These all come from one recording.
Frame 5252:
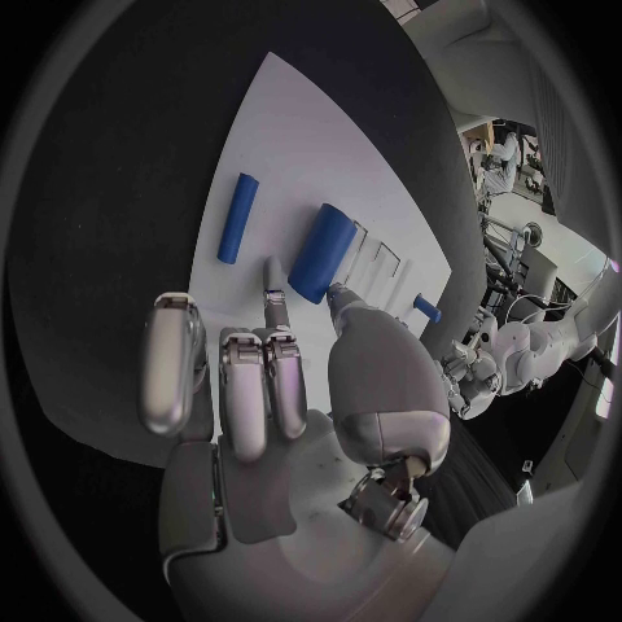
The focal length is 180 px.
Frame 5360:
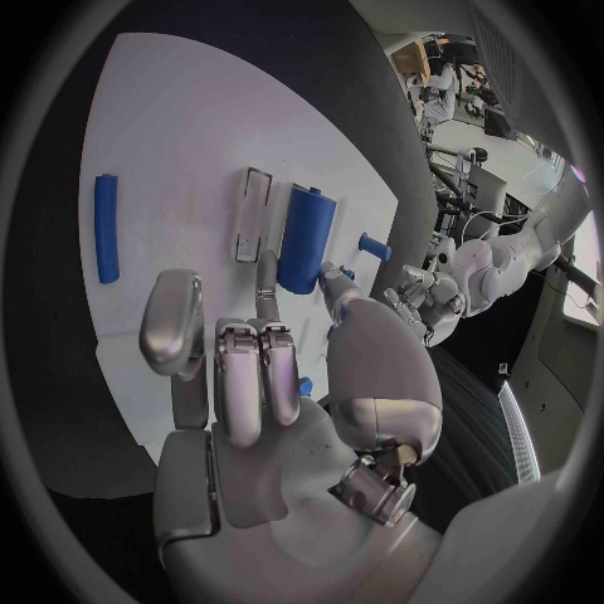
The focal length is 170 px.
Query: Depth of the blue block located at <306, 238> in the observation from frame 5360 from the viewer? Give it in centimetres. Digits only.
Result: 11.4
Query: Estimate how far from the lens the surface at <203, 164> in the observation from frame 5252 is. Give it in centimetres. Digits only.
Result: 9.4
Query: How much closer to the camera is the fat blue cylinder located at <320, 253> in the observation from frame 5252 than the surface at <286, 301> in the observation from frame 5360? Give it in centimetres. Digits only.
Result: 5.7
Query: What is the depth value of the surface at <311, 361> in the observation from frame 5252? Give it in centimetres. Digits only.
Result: 20.5
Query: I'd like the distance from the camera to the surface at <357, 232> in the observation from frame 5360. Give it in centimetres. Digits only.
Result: 20.7
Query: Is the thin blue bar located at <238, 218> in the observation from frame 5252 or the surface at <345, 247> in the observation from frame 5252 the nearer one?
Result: thin blue bar located at <238, 218> in the observation from frame 5252
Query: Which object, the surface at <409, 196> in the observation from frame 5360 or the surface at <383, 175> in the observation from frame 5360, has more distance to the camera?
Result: surface at <409, 196> in the observation from frame 5360
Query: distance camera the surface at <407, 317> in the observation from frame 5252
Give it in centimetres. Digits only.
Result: 24.7
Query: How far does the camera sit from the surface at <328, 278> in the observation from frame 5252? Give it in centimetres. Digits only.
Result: 13.2
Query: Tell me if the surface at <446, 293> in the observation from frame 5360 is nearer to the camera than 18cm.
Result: no
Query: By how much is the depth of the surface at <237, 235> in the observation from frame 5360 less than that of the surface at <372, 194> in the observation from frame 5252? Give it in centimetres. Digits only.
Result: 3.5
